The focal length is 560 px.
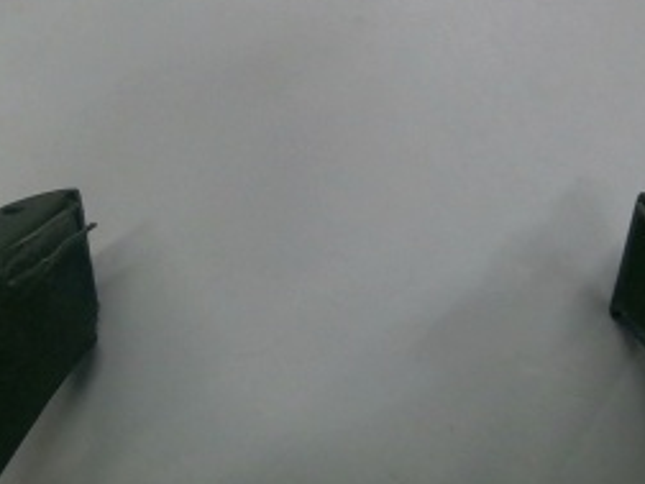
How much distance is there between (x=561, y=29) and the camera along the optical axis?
0.412ft

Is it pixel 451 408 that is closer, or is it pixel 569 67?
pixel 451 408

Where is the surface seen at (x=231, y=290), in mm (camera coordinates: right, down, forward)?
(-16, 9, 99)

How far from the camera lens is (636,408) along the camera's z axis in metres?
0.09

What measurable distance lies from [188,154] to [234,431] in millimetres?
53

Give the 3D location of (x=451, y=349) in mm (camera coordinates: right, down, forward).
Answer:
(22, 19, 97)

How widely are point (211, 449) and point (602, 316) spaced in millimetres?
72

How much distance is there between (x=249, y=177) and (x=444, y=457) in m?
0.06

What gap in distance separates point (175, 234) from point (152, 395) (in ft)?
0.10

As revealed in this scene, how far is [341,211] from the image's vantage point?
106 mm

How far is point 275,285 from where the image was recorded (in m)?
0.10

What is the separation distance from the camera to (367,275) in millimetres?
101

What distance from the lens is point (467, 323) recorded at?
0.10m

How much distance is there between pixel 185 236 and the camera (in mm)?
102

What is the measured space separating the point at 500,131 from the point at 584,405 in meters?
0.06

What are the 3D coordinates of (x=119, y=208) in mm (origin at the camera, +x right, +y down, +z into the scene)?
(-38, -6, 104)

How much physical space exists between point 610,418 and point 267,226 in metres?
0.07

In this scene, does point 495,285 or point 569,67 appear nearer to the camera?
point 495,285

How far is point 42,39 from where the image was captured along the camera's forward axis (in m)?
0.12

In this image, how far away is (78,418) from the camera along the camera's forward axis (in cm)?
9.0

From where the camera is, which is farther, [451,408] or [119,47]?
[119,47]
